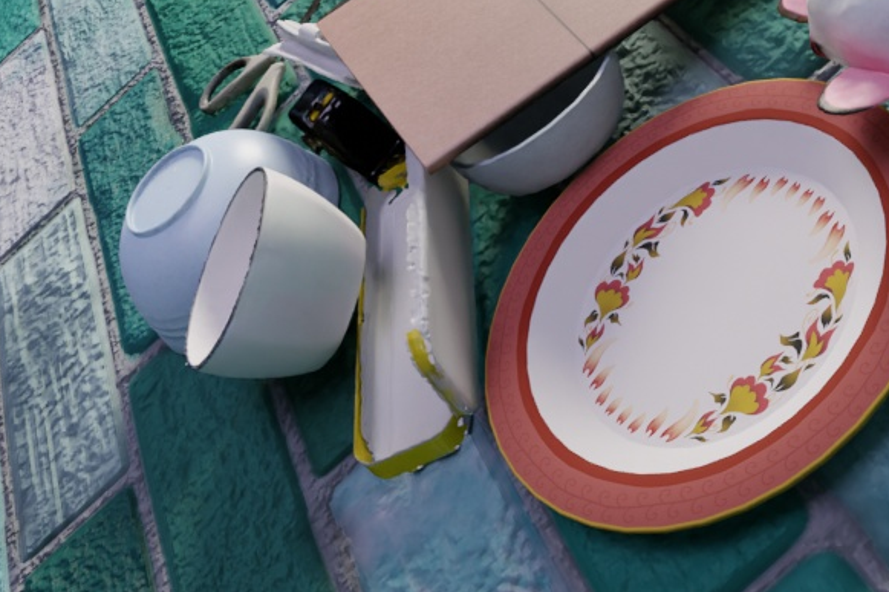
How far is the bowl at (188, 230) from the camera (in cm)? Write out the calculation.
Opposite edges: (144, 322), (318, 156)
Actual span: about 14.9 cm
Span in the image = sqrt((318 - 144)^2 + (322 - 156)^2) = 240 px
Focal length: about 1400 px
Depth = focal length * actual span / span in the image = 1400 * 14.9 / 240 = 86.9 cm
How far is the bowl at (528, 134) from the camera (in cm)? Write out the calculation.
Opposite edges: (464, 177), (619, 59)
Actual span: about 10.3 cm
Span in the image = sqrt((619 - 464)^2 + (177 - 59)^2) = 195 px
Depth = focal length * actual span / span in the image = 1400 * 10.3 / 195 = 73.9 cm
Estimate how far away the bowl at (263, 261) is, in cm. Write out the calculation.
Opposite edges: (293, 178), (223, 377)
Actual span: about 11.5 cm
Span in the image = sqrt((293 - 223)^2 + (377 - 178)^2) = 211 px
Depth = focal length * actual span / span in the image = 1400 * 11.5 / 211 = 76.3 cm
